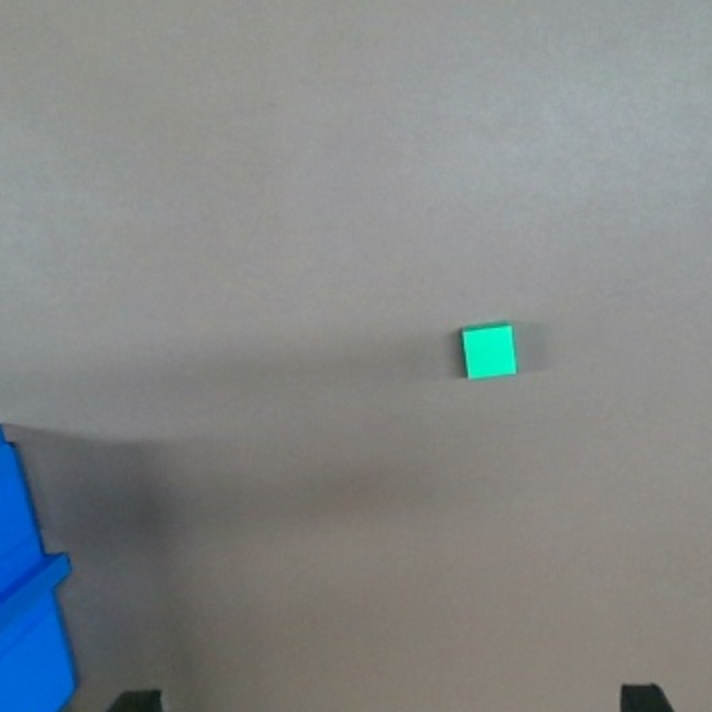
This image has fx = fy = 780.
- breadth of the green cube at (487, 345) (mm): 38
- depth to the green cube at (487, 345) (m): 0.560
